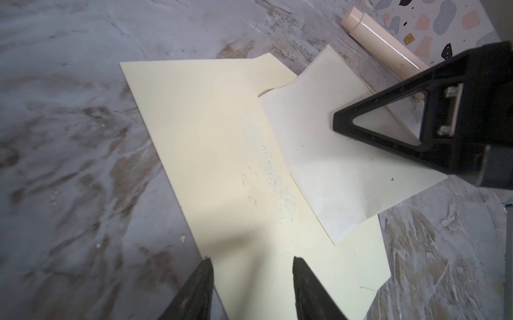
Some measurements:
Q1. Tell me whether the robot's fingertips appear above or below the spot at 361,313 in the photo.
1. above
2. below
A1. 1.

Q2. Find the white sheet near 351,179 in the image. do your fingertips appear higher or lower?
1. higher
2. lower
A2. 2.

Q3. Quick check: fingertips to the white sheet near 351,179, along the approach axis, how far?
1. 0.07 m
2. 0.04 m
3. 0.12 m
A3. 1.

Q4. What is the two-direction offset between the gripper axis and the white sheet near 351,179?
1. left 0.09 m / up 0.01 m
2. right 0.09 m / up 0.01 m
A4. 2.

